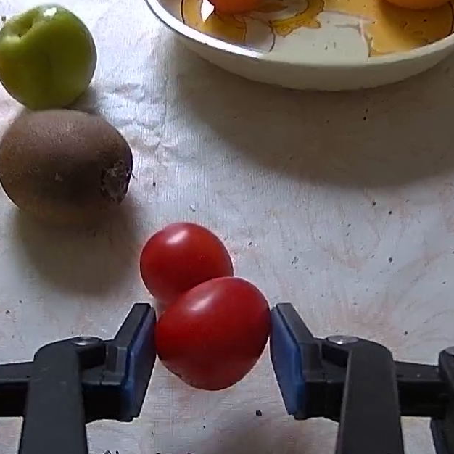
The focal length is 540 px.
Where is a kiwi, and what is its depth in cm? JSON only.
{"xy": [62, 163], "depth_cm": 20.6}
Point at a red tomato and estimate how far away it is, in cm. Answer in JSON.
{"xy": [215, 333], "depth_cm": 13.1}
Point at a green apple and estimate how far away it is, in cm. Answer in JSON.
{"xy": [46, 51], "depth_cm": 24.5}
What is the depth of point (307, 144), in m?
0.240
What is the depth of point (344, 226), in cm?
21.1
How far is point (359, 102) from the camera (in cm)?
25.3
